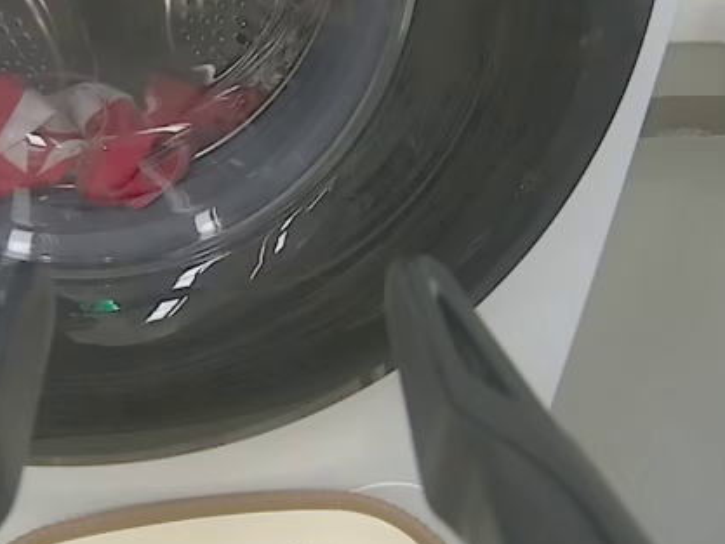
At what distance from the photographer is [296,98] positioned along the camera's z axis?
18.23 inches

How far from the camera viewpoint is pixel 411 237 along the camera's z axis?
419 mm

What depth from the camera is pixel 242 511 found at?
554mm

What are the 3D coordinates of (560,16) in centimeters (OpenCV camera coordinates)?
(8.5, -11.1, 37.7)

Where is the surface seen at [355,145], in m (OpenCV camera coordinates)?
(-0.004, -0.062, 0.421)

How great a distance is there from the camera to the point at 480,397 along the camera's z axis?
0.079 m

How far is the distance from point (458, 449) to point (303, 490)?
1.685 ft

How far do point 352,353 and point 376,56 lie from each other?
0.151 meters

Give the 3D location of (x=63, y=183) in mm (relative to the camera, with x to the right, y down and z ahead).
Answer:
(-174, -50, 471)

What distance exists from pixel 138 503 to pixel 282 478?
0.095 metres

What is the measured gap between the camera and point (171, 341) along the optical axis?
0.429m

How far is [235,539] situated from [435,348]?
1.681 ft

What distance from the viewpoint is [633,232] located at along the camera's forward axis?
1.238 m

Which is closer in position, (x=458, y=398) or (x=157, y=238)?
(x=458, y=398)

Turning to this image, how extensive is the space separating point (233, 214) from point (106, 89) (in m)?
0.116

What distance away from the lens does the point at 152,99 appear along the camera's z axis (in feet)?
1.577

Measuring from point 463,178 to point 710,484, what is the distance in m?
0.573

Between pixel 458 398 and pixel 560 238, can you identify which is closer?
pixel 458 398

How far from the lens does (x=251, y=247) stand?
43.4 cm

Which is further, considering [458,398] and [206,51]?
[206,51]

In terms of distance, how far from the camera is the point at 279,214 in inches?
17.42
